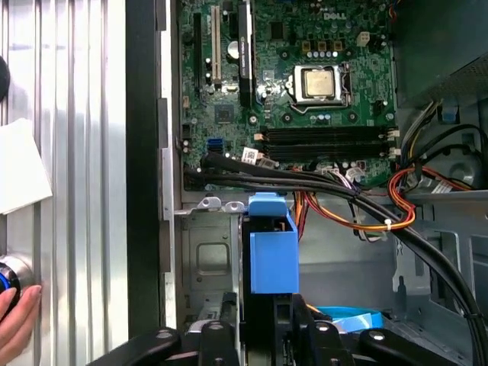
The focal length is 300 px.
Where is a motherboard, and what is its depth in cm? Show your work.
Pixel: (305, 114)
Edge pixels: (182, 92), (394, 92)
Apparent size = 394 - 182 = 212 px
Physical size ≈ 24.6 cm
Depth = focal length · physical size / apparent size = 300 · 24.6 / 212 = 34.8 cm
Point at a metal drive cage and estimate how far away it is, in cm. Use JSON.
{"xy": [205, 258], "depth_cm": 34.5}
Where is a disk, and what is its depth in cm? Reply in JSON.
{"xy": [271, 255], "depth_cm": 12.3}
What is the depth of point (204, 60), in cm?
34.3
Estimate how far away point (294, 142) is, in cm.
33.6
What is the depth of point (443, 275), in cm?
23.1
